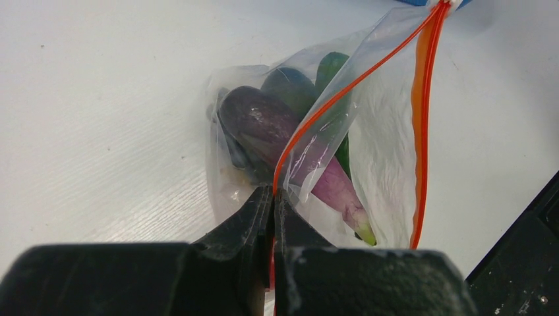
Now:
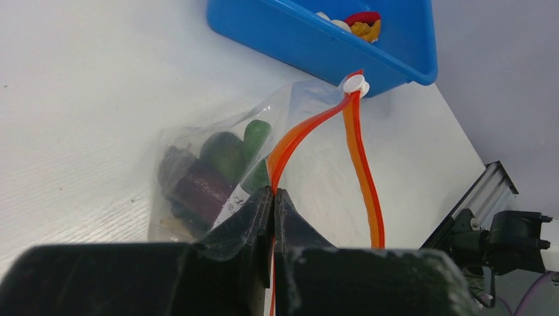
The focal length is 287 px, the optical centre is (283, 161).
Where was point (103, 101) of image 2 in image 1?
[139, 49]
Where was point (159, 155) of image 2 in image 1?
[206, 104]
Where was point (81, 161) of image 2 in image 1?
[125, 118]
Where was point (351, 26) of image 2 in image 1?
out of view
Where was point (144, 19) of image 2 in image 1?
out of view
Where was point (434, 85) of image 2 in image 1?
out of view
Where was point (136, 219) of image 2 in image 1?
[189, 177]
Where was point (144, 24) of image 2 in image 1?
out of view
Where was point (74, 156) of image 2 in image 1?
[117, 113]
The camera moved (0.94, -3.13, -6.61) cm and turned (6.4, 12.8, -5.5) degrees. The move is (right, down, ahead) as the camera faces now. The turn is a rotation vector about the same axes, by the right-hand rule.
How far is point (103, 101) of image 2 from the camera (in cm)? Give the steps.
In image 1: (139, 49)
Lens distortion: small
Corrected for the turn = (139, 49) rotated by (-6.4, -12.8, 5.5) degrees = (68, 54)
Parallax in y = 54 - 101 = -47 px
Pixels from centre = 54 - 161 = -107 px
Depth = (focal length * move down - pixels from centre * move ahead) / parallax = (287 * (-3.13) - (-107) * (-6.61)) / (-47) = (-898.31 - 707.27) / (-47) = -1605.58 / (-47) = 34.2 cm
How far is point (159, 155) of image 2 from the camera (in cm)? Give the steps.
In image 1: (206, 104)
Lens distortion: small
Corrected for the turn = (206, 104) rotated by (-6.4, -12.8, 5.5) degrees = (139, 122)
Parallax in y = 122 - 155 = -33 px
Pixels from centre = 122 - 161 = -39 px
Depth = (focal length * move down - pixels from centre * move ahead) / parallax = (287 * (-3.13) - (-39) * (-6.61)) / (-33) = (-898.31 - 257.79) / (-33) = -1156.1 / (-33) = 35.0 cm
